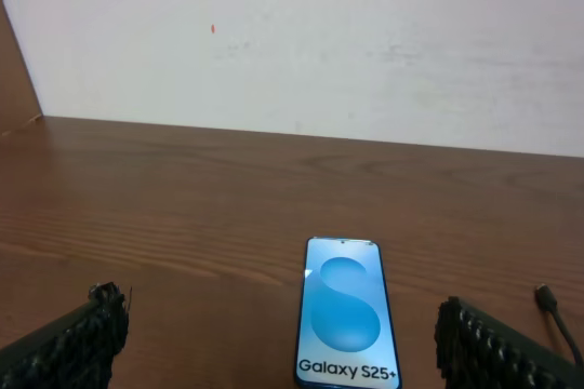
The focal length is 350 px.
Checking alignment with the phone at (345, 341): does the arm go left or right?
right
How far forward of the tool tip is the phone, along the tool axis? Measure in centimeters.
12.1 centimetres
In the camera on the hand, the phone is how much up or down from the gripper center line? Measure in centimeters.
14.8 centimetres down
